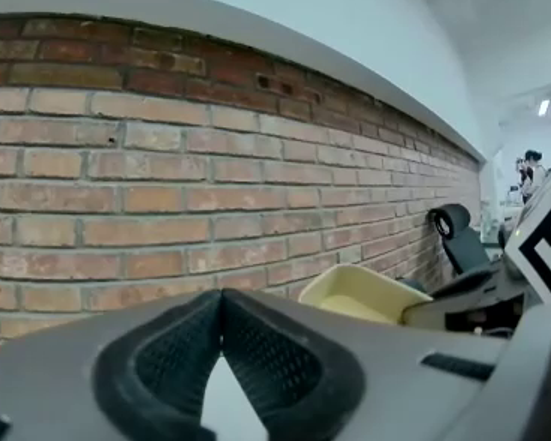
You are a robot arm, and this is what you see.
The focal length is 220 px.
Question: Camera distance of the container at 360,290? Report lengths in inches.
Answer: 10.1 in or so.

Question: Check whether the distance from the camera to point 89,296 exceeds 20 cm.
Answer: Yes.

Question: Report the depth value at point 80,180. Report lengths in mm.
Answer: Point 80,180 sits about 280 mm away.

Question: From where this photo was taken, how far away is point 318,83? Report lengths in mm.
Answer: 610 mm from the camera.

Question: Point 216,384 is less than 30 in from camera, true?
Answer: Yes.

